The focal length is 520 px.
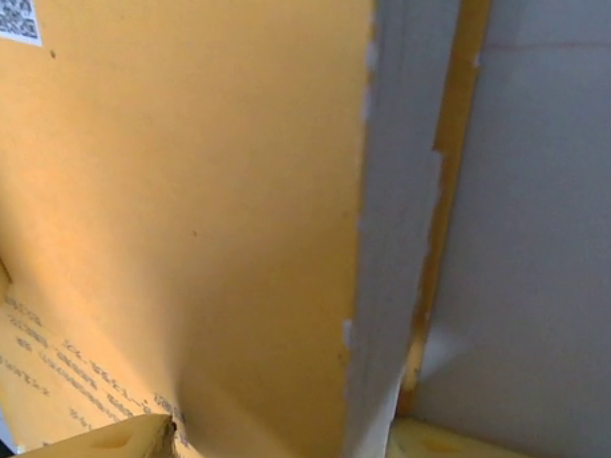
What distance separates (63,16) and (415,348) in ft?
0.229

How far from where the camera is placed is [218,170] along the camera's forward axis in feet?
0.202

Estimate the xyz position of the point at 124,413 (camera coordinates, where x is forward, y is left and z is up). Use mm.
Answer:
(108, 39, -40)

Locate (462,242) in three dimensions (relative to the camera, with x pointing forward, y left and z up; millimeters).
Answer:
(72, -21, -2)

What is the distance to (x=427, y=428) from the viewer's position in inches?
3.29

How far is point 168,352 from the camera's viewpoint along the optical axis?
0.280 feet

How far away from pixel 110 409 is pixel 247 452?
0.046 m

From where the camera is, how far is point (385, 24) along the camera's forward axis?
1.86 inches

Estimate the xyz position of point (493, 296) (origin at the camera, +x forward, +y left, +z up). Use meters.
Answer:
(0.073, -0.026, -0.009)

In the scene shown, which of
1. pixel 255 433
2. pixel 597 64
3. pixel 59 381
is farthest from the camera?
pixel 59 381

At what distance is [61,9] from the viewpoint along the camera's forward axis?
0.219ft

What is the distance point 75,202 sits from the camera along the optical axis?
0.085 metres

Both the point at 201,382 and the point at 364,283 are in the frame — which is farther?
the point at 201,382

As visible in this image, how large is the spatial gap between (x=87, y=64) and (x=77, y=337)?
0.063 m

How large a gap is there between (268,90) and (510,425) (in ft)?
0.203

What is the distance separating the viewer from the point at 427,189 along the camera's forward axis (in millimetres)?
65

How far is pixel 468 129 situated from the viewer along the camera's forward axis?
65 mm

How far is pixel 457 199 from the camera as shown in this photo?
0.070m

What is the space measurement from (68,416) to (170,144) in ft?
0.344

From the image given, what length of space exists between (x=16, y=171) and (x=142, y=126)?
4.3 cm

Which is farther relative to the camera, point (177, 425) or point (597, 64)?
point (177, 425)

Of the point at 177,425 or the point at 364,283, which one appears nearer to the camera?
the point at 364,283

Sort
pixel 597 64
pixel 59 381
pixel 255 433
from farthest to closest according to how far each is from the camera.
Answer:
1. pixel 59 381
2. pixel 255 433
3. pixel 597 64
